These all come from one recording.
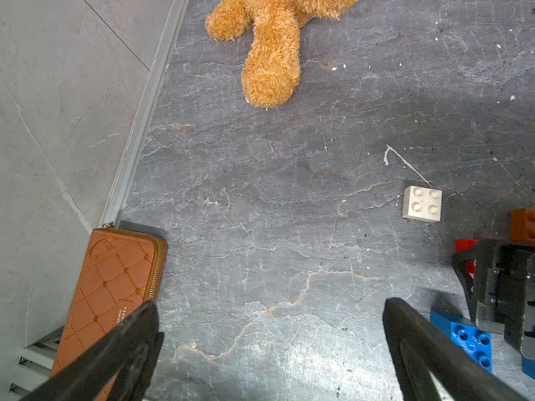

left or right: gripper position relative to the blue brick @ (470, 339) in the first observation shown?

Left.

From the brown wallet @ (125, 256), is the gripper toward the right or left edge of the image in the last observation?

Right.

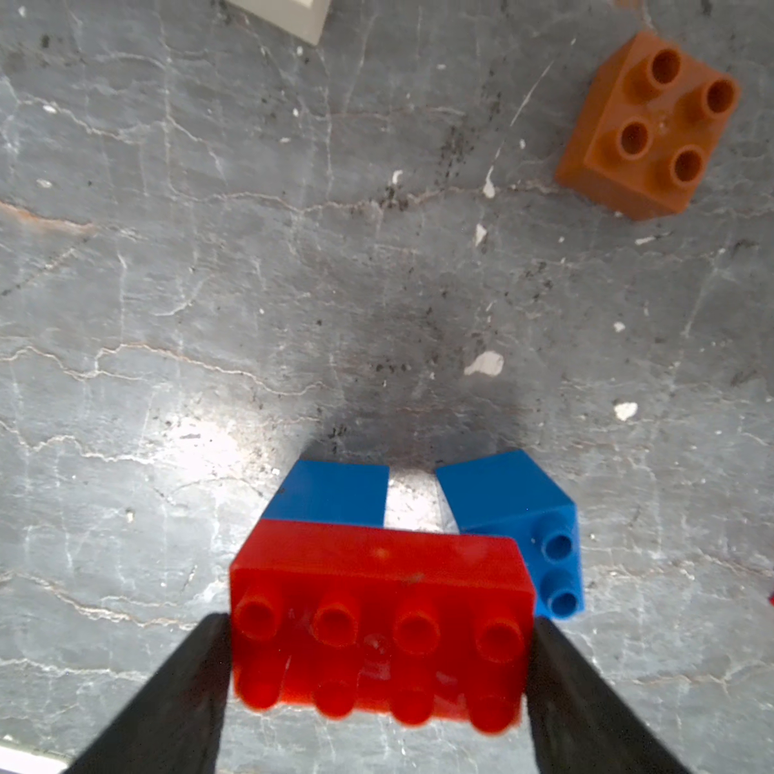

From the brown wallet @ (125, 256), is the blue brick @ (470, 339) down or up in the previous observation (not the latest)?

Down.

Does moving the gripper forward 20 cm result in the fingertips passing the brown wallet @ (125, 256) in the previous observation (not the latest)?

Yes.

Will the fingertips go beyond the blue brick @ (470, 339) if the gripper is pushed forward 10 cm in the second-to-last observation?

Yes.

